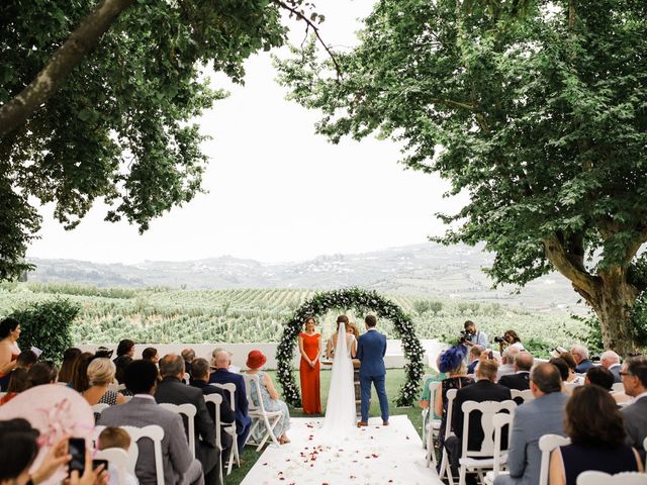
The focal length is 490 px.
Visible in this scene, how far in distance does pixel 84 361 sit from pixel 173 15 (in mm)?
5033

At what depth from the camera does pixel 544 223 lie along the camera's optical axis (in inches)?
478

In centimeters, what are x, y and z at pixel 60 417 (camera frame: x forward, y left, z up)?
(207, 111, -74)

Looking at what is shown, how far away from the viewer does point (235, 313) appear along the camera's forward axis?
3108cm

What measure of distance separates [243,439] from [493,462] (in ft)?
13.1

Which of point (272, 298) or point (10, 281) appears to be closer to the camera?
point (10, 281)

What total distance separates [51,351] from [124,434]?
47.7 ft

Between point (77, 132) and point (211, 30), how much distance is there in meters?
4.81

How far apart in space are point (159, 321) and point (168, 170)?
19978mm

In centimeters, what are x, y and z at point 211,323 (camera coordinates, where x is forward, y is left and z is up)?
(2878, 655, -477)

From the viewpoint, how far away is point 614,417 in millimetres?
2934

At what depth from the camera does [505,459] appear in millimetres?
5227

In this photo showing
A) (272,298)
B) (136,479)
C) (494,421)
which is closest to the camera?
(136,479)

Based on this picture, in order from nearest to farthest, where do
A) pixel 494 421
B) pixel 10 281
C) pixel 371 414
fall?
pixel 494 421, pixel 371 414, pixel 10 281

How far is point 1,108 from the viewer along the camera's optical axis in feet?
16.2

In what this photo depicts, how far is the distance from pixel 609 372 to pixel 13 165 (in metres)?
14.2

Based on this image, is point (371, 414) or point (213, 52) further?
point (371, 414)

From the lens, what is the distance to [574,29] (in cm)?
1267

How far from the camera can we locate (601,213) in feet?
38.5

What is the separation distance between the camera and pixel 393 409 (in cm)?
1143

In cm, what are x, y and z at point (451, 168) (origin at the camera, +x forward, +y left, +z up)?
(1447, -377, 219)

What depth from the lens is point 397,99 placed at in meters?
14.1

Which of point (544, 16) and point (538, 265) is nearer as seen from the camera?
point (544, 16)
